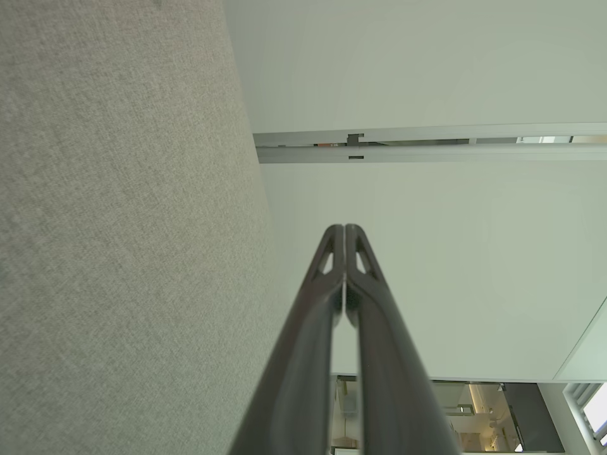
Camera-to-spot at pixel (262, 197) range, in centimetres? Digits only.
42.7
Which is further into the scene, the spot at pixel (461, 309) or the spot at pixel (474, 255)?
spot at pixel (461, 309)
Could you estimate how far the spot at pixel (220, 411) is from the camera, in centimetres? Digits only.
29.9
